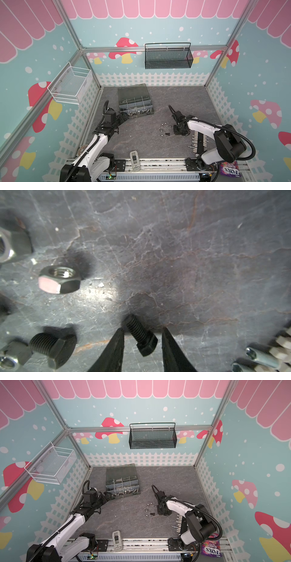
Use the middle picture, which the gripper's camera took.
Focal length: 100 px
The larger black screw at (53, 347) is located 75 mm from the end effector's fingertips.
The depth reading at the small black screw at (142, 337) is 87 mm.
